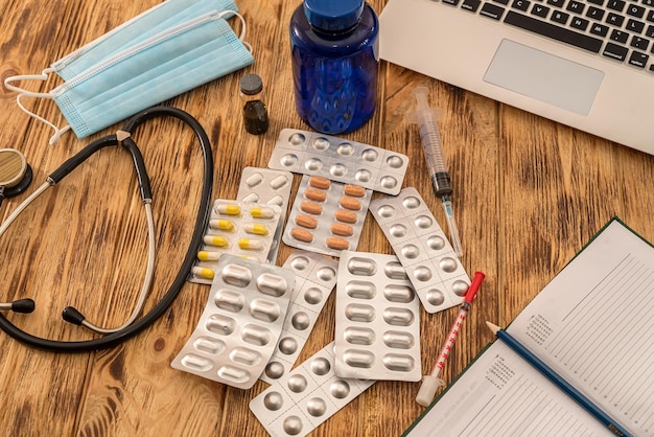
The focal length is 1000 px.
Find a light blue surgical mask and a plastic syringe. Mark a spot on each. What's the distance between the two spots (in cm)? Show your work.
Light blue surgical mask: pixel (145, 73), depth: about 78.3 cm
Plastic syringe: pixel (436, 160), depth: about 74.0 cm
Offset in the image plane: about 23.3 cm
Depth offset = 78.3 - 74.0 = 4.3 cm
Distance = sqrt(offset in the image plane^2 + depth offset^2) = sqrt(23.3^2 + 4.3^2) = 23.7 cm
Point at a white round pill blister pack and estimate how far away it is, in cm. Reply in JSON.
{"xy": [340, 160], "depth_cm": 74.9}
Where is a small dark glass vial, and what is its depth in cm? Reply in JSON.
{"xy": [254, 104], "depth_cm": 74.4}
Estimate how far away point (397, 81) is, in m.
0.782
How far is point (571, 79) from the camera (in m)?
0.743
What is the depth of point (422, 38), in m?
0.772
